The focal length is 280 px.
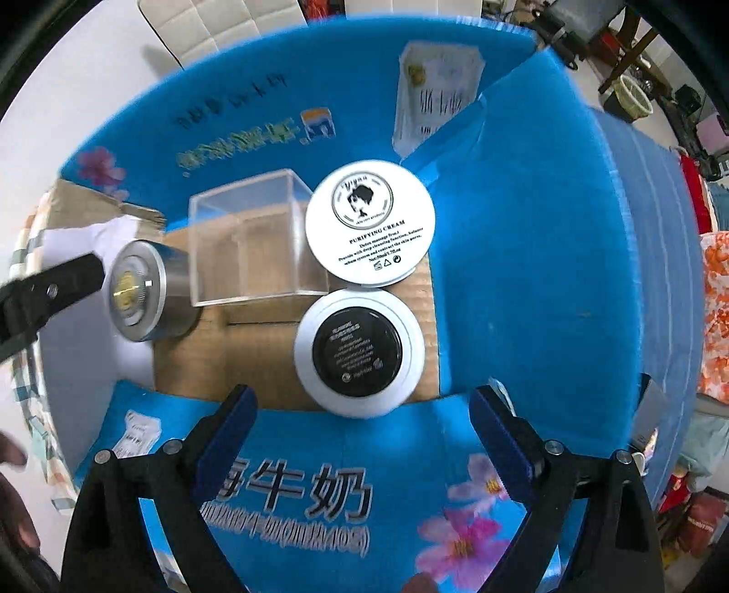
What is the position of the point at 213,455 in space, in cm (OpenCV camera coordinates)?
(-4.4, 4.3, 6.6)

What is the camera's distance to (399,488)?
130 mm

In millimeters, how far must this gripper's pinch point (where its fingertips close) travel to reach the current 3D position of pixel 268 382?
83

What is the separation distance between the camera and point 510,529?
0.088 metres

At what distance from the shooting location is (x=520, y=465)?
0.061m

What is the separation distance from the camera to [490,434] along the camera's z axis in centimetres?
8.2

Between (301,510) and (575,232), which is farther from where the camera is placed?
(301,510)

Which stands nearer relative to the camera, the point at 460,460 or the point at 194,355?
the point at 460,460

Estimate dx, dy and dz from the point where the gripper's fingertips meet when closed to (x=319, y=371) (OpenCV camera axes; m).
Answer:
(-0.023, -0.004, 0.013)

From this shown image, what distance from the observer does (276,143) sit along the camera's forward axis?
0.121 metres

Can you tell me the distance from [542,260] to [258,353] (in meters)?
0.172

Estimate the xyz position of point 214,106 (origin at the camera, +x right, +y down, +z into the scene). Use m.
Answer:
(-0.069, -0.095, 0.092)

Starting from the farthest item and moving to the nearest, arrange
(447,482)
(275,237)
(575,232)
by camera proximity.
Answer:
(275,237), (447,482), (575,232)

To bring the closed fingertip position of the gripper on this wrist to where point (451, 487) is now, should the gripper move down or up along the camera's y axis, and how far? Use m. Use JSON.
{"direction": "down", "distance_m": 0.058}

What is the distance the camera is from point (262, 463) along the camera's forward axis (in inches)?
6.01

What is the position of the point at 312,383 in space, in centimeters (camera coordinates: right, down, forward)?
(-2.6, 3.9, 14.3)

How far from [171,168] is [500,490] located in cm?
25.4

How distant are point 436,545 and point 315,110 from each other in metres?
0.214

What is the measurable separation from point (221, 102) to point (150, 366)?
0.693 ft

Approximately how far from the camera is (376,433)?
160 millimetres

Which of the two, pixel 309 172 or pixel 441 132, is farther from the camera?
pixel 309 172

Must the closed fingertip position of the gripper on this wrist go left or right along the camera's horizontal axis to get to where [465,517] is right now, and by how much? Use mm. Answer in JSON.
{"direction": "right", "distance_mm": 51}

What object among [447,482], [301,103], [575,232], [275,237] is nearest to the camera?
[575,232]

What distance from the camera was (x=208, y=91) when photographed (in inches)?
3.29

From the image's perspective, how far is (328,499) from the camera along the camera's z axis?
13.0 cm

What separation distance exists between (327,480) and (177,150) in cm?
20.7
